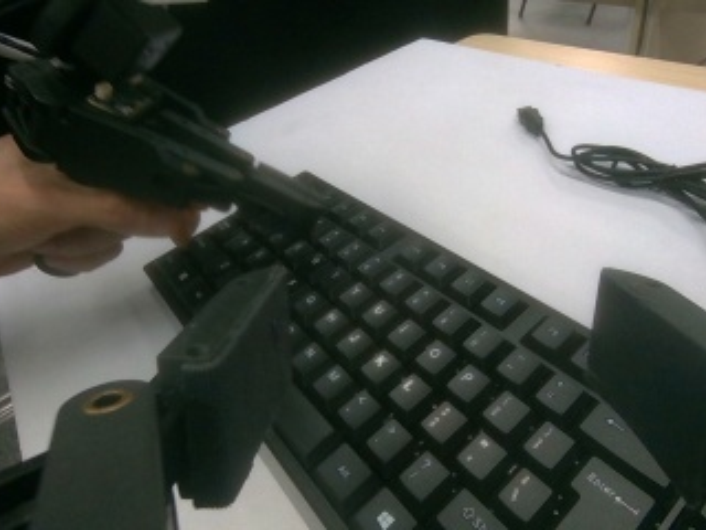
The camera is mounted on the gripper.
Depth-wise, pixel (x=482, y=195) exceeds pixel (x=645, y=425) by 23.6 cm.
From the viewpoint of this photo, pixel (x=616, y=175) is 28.6 cm away.
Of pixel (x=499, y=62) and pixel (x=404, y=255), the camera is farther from pixel (x=499, y=62).
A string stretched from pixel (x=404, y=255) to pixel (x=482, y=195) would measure 9.6 cm.
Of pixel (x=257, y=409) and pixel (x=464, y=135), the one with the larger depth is pixel (x=464, y=135).
